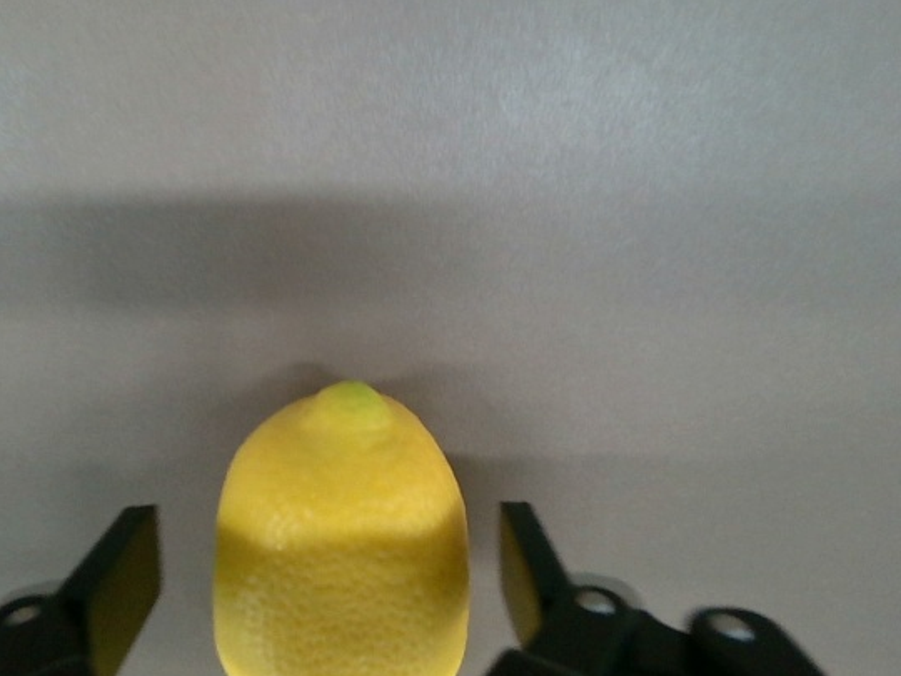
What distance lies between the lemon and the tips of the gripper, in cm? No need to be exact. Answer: 4
